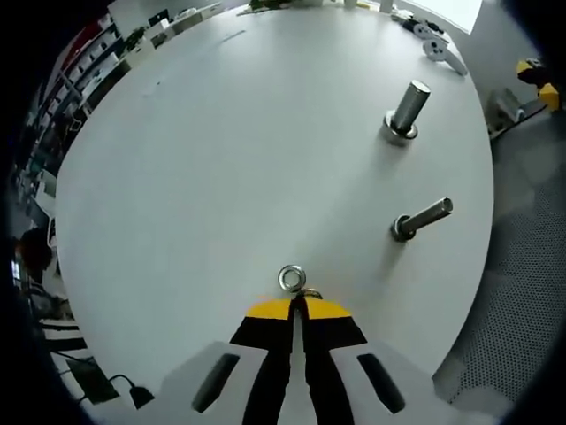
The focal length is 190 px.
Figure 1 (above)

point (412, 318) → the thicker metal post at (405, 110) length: 17.1 centimeters.
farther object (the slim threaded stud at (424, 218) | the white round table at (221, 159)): The white round table.
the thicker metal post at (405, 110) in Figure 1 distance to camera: 11.9 centimeters.
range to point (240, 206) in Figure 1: 14.6 centimeters.
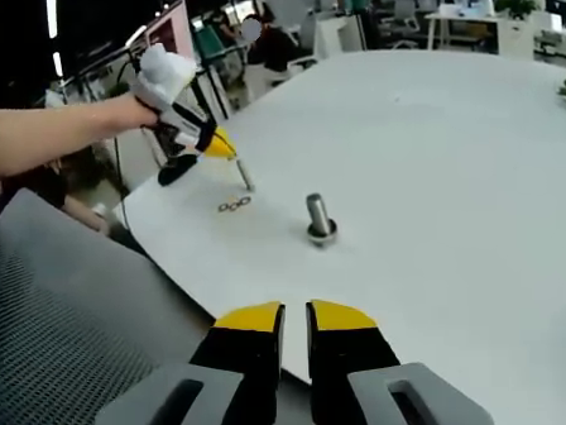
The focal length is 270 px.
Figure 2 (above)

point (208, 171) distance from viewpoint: 57.5 centimeters.
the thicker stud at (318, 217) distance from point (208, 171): 35.3 centimeters.
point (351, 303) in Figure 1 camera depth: 12.0 centimeters.
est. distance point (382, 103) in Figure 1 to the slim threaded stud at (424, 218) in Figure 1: 15.4 centimeters.
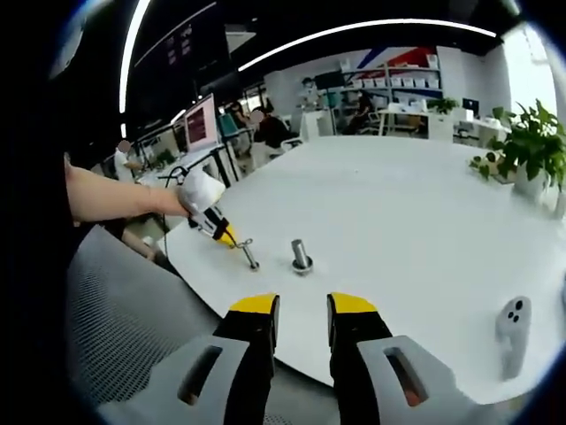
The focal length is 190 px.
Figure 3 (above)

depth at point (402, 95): 383.8 centimeters.
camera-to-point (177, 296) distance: 28.4 centimeters.
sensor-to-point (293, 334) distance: 22.3 centimeters.
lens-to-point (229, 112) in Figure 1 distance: 17.9 centimeters.
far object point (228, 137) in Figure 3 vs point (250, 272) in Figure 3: Point (228, 137) in Figure 3.
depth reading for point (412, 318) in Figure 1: 11.2 centimeters.
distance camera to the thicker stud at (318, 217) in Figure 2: 30.4 centimeters.
